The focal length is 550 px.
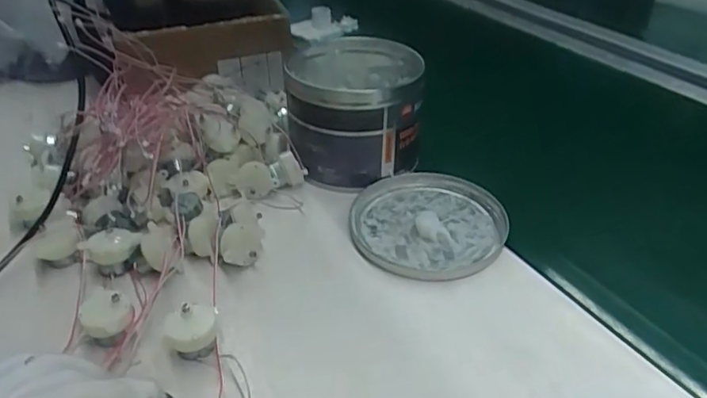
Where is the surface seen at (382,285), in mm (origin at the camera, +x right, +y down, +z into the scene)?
(22, 64, 414)

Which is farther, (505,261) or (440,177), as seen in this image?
(440,177)

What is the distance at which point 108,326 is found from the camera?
350 millimetres

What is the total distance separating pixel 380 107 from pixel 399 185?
0.262ft

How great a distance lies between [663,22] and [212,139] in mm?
946

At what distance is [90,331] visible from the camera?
0.35 meters

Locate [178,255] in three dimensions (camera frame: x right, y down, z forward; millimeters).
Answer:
(-133, 43, 421)

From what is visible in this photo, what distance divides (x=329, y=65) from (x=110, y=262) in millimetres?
275

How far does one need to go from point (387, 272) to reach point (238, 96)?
9.21 inches

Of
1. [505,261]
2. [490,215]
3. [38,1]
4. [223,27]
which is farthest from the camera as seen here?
[38,1]

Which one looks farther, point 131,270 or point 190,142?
point 190,142

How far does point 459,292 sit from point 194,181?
24.5cm

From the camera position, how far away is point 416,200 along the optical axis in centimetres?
49.8

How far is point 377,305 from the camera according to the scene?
0.40 metres

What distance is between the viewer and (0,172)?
0.66m

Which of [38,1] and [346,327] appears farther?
[38,1]

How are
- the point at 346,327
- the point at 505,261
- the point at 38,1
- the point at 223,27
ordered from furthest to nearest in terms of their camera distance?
the point at 38,1
the point at 223,27
the point at 505,261
the point at 346,327

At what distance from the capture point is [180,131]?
1.605 feet

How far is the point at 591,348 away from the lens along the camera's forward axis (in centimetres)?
36.4

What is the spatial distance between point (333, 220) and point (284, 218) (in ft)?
0.14

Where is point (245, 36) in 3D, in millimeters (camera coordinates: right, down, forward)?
(-126, -190, 646)

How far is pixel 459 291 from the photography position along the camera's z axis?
15.92 inches

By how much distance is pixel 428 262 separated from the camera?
0.44 m
